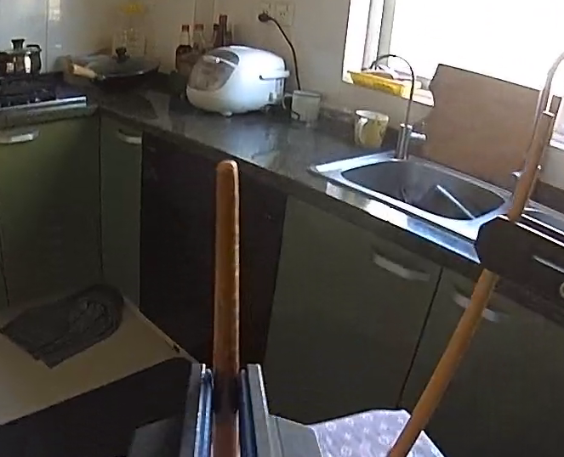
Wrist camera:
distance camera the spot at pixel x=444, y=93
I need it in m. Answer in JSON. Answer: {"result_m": 1.42}
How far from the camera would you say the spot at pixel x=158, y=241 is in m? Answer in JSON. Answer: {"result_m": 1.62}
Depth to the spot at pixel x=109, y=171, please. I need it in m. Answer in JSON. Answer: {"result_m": 1.74}
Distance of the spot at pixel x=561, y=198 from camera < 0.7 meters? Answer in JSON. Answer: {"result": false}
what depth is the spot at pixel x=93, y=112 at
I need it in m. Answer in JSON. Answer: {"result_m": 1.68}
